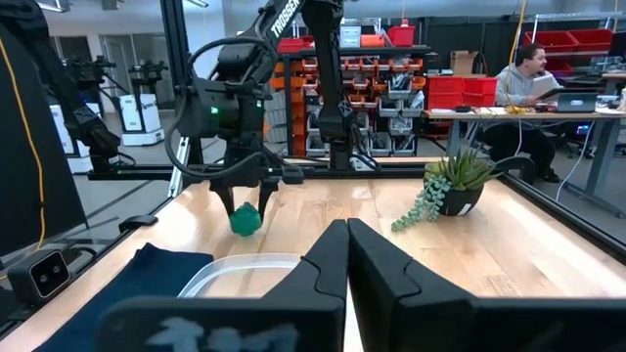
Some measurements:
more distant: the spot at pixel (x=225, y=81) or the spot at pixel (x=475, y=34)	the spot at pixel (x=475, y=34)
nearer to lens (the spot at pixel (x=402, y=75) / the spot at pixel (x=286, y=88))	the spot at pixel (x=402, y=75)
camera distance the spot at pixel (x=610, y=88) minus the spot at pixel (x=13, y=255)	1.0 metres
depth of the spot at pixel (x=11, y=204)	1.7 metres
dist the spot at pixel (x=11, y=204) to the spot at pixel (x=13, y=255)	0.3 metres
